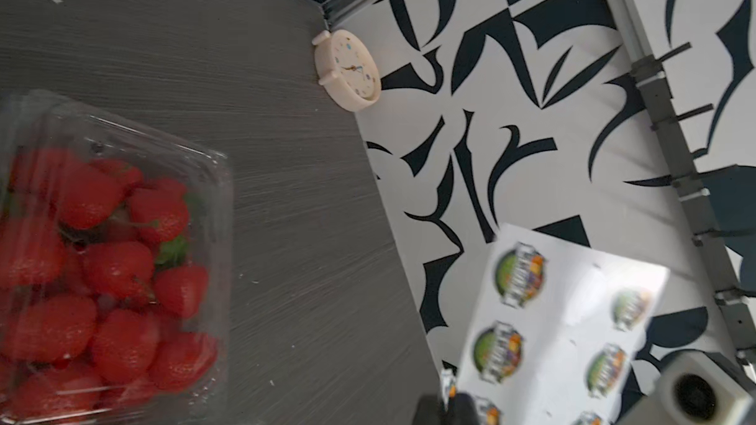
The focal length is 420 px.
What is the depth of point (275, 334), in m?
0.453
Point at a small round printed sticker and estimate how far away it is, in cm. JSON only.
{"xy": [499, 343], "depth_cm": 15.3}
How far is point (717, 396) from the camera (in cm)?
20.6
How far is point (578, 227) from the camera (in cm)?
65.2
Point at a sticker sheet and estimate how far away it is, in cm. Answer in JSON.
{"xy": [569, 299], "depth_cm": 15.0}
